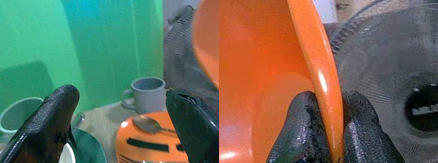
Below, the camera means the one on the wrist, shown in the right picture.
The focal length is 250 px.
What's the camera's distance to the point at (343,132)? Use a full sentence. From where the picture was taken, the point at (343,132) is about 7.1 cm away.
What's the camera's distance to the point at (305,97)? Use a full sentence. From where the picture was taken, the point at (305,97) is about 8.1 cm away.
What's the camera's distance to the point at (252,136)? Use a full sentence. From where the picture was taken, the point at (252,136) is about 20.0 cm away.
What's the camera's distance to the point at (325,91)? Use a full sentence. From where the picture was taken, the point at (325,91) is about 7.2 cm away.
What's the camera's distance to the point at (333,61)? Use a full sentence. From where the picture was taken, the point at (333,61) is about 7.8 cm away.
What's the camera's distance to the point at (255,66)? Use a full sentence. From where the picture was taken, the point at (255,66) is about 18.2 cm away.
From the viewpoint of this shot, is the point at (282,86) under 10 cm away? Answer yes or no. no
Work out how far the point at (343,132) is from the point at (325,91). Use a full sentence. The point at (343,132) and the point at (325,91) are 1.2 cm apart.
